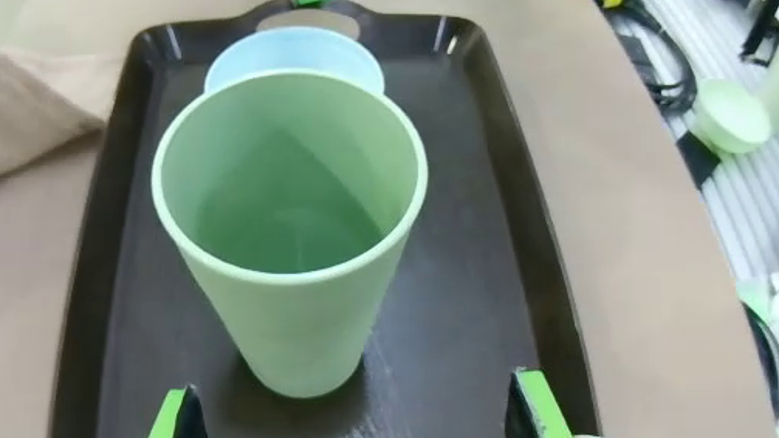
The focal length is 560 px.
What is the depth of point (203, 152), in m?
0.202
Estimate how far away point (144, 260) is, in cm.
33.6
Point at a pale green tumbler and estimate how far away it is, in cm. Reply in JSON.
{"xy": [291, 175], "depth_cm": 23.8}
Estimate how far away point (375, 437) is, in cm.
27.6
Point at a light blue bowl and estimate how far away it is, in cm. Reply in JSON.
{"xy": [281, 48], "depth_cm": 36.7}
